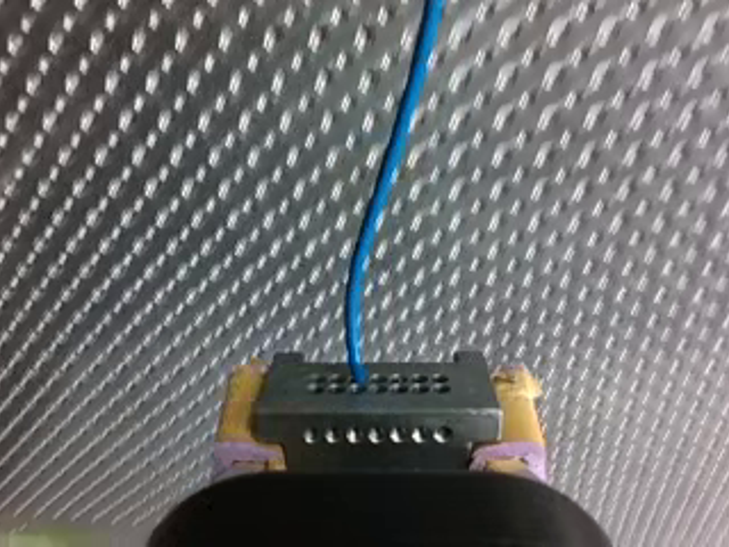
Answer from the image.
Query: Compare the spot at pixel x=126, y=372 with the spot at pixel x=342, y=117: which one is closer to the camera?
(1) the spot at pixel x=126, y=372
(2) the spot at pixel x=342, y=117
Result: (2)
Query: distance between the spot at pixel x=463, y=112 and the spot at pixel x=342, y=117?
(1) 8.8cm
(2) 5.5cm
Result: (2)
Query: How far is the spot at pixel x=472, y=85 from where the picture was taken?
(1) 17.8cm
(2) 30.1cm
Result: (2)
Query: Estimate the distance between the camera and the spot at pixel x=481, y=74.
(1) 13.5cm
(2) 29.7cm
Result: (2)
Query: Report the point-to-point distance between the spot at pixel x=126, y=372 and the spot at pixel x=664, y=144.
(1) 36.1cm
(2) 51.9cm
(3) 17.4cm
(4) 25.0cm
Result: (1)
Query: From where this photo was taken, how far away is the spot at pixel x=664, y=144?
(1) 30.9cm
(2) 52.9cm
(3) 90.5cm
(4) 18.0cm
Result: (1)
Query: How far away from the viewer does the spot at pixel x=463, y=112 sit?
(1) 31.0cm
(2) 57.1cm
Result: (1)
